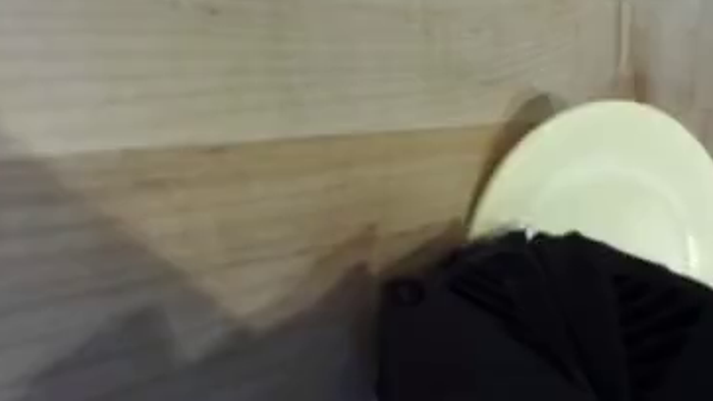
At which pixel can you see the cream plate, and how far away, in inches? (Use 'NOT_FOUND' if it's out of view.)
x=615, y=189, 8.1 inches

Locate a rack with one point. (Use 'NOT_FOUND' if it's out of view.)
NOT_FOUND

